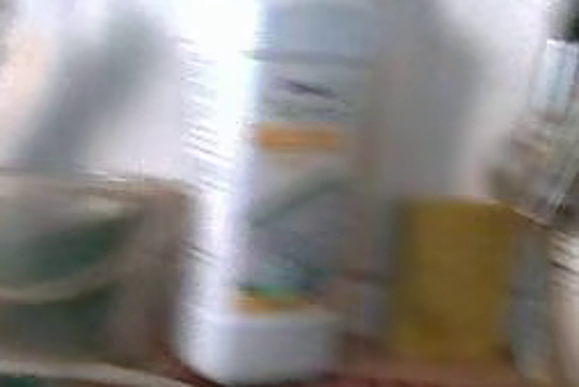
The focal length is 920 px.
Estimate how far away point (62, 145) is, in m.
0.520
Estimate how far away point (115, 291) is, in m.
0.436
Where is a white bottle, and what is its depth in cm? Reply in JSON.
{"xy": [275, 42], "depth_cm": 40.6}
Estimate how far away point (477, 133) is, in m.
0.508
